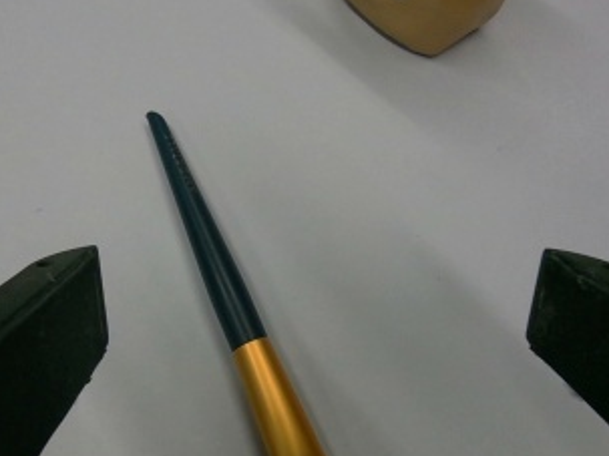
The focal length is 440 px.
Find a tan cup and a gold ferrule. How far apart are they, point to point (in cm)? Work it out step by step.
Tan cup: at (425, 21), depth ≈ 19.8 cm
Gold ferrule: at (284, 446), depth ≈ 12.4 cm
Offset across the image ≈ 17.1 cm
Depth offset = 19.8 − 12.4 = 7.4 cm
Straight-line distance = √(offset across the image² + depth offset²) = √(17.1² + 7.4²) = 18.6 cm
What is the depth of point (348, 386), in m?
0.145
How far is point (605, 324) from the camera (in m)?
0.074
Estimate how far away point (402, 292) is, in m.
0.161
